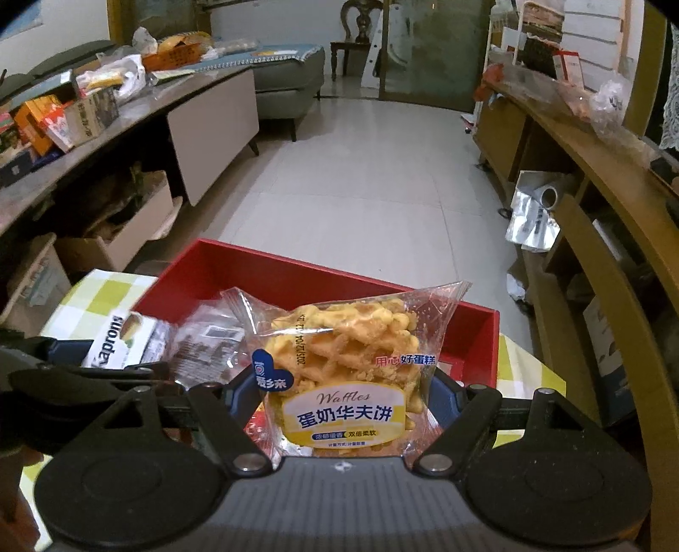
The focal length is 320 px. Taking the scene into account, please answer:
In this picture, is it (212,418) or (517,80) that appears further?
(517,80)

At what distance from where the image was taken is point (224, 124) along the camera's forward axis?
0.814m

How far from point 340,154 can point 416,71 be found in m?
1.297

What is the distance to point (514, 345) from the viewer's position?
29.1 cm

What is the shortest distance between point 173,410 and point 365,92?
2.508 meters

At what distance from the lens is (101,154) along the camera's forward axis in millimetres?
388

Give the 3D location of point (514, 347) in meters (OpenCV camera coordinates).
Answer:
(0.177, 0.054, 0.286)

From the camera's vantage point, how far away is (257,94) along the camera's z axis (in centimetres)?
104.8

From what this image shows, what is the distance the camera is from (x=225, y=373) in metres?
0.216

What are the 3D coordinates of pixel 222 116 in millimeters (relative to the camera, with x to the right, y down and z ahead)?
(-360, -537, 791)

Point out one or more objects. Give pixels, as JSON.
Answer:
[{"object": "clear waffle packet", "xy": [352, 361]}]

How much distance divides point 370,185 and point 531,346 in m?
0.711

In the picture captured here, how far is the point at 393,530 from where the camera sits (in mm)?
38

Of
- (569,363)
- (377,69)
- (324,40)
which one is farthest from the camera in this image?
(324,40)

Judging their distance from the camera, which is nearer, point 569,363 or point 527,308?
point 569,363

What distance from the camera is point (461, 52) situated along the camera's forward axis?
1581mm

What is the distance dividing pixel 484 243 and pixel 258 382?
0.845 m

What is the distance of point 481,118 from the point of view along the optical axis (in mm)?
1022
